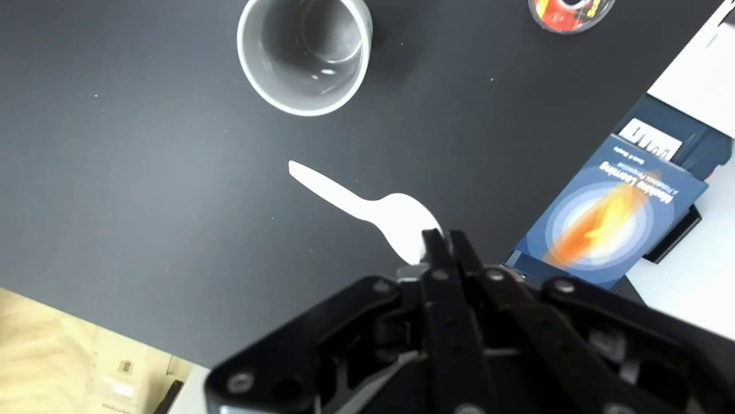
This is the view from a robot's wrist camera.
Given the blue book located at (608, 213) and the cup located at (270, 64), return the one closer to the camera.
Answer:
The cup
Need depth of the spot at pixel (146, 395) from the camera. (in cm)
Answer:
About 193.4cm
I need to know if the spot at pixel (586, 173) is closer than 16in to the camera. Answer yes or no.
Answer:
No
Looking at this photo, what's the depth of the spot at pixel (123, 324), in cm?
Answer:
About 60.5cm
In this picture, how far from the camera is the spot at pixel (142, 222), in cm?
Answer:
About 51.0cm
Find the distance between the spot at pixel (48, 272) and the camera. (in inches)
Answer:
About 22.4in
